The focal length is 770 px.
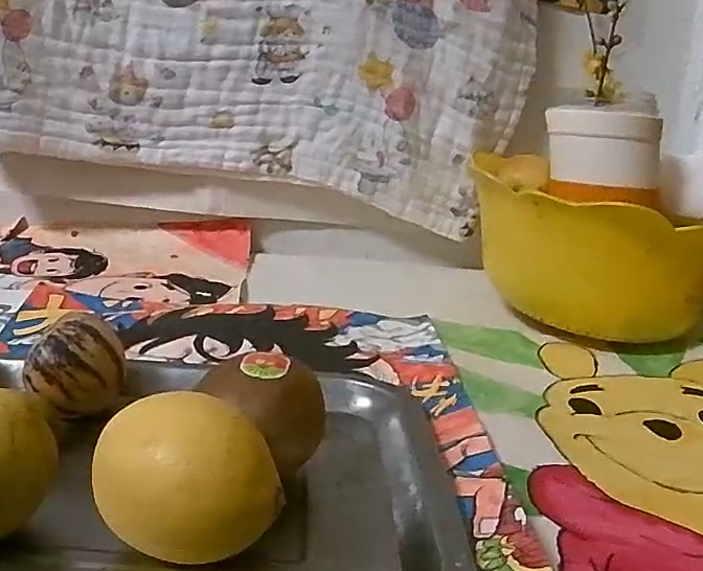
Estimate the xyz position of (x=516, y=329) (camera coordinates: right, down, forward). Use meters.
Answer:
(0.114, 0.028, 0.535)

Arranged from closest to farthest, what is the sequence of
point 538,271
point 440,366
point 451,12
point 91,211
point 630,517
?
point 630,517, point 440,366, point 538,271, point 451,12, point 91,211

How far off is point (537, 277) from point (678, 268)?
9.5 cm

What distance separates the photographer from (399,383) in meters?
0.41

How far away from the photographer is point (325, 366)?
433 mm

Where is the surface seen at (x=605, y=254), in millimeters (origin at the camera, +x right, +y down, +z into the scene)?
(157, -23, 467)

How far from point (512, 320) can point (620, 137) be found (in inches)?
6.01

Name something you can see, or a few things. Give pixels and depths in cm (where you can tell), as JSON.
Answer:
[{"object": "kiwi", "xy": [263, 407]}, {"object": "metal tray", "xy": [402, 532], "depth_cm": 27.2}, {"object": "yellow bowl", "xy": [602, 265], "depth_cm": 47.3}, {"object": "yellow round fruit", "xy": [185, 478], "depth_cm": 23.0}]

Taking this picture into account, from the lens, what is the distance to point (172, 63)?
58.9cm

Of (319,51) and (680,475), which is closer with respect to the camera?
(680,475)

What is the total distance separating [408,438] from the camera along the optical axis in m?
0.32

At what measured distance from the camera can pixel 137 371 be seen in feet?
1.24

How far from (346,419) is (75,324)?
134mm

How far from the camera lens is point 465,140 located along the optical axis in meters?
0.61

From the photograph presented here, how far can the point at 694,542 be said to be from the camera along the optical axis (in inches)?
11.67

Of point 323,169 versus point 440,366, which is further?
point 323,169

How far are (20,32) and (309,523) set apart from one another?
458 mm

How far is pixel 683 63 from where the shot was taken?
0.62 m
